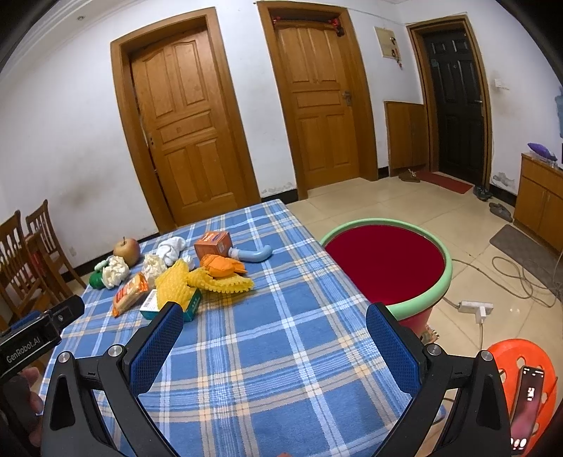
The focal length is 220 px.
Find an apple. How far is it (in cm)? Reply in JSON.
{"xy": [127, 248], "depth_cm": 40.6}
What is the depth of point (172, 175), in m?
1.863
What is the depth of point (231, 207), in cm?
211.4
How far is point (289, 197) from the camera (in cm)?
201.4
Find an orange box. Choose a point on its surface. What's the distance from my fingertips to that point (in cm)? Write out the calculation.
Where the fingertips would meet: pixel (278, 300), depth ≈ 12.9 cm
Orange box: pixel (214, 242), depth ≈ 34.4 cm
Forward = object depth - fingertip depth = 34.4 - 12.9 = 21.5 cm
Right of the fingertips ≈ -10.3 cm
Down from the fingertips ≈ -3.4 cm
Distance = √(forward² + right² + down²) = √(21.5² + (-10.3)² + (-3.4)²) = 24.1 cm
